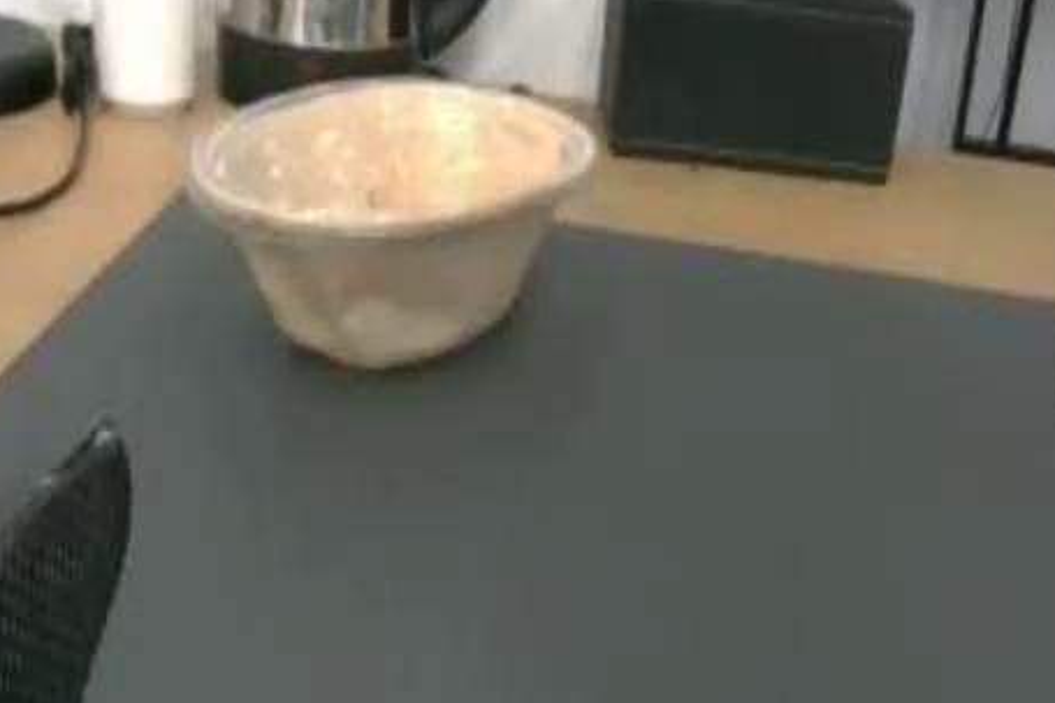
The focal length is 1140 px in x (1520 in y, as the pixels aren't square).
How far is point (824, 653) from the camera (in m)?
0.371
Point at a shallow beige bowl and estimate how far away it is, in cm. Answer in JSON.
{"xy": [416, 247], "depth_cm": 45.7}
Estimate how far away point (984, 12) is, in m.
2.660
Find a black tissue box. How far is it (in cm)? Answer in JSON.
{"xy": [724, 73], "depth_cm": 77.5}
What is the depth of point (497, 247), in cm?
48.6
